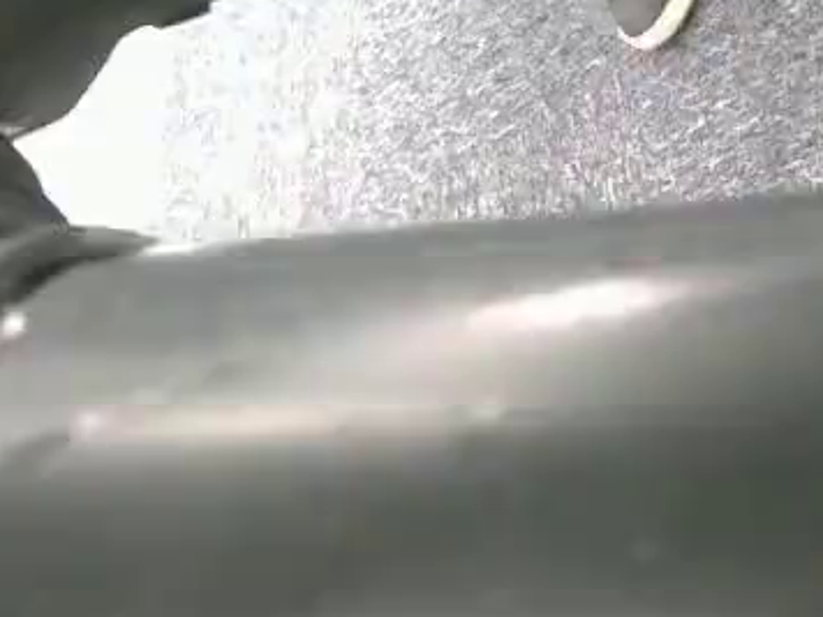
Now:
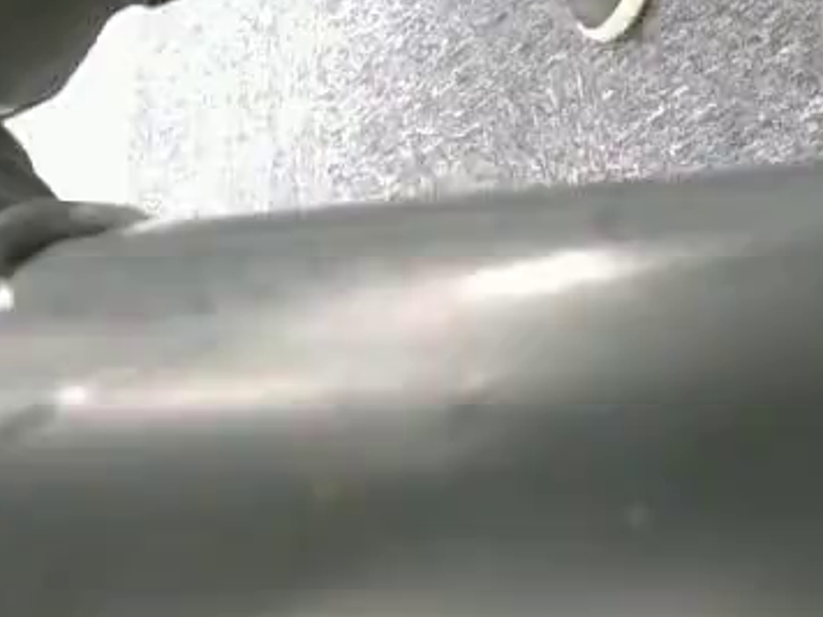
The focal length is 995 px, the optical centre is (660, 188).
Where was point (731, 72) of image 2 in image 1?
[775, 88]
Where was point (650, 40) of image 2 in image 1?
[693, 50]
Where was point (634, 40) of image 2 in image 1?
[676, 49]
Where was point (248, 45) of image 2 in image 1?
[285, 33]
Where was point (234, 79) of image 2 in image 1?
[270, 67]
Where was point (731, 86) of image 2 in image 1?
[774, 102]
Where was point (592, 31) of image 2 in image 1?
[633, 38]
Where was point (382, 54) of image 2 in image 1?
[419, 49]
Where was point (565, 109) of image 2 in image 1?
[602, 116]
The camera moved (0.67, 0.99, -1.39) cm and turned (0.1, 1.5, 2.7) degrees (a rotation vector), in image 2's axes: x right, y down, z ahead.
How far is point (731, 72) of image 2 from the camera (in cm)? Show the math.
In image 1: (775, 88)
Lens distortion: small
Without the rotation = (775, 88) rotated by (-0.1, -1.5, -2.7) degrees = (744, 85)
Shift in x = 744 - 731 = 13 px
Pixels from centre = 744 - 660 = 84 px
Depth = (focal length × move right - pixels from centre × move ahead) / shift = (995 × 0.67 - 84 × (-1.39)) / 13 = (666.65 - (-116.76)) / 13 = 783.41 / 13 = 60.3 cm
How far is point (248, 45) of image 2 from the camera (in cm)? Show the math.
In image 1: (285, 33)
Lens distortion: small
Without the rotation = (285, 33) rotated by (-0.1, -1.5, -2.7) degrees = (248, 52)
Shift in y = 52 - 45 = 7 px, too small to triangulate
Depth ≈ 101.3 cm
